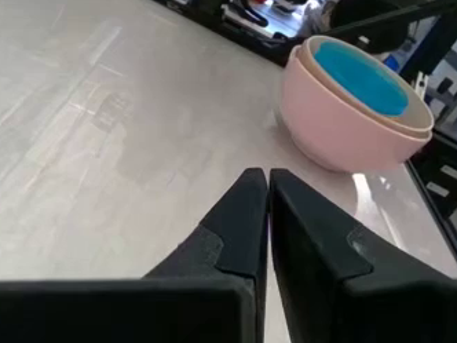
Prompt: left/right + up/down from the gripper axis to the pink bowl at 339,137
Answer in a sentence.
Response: The gripper should go 109 mm to the right and 129 mm down.

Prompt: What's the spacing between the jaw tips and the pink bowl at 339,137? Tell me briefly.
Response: 379 mm away.

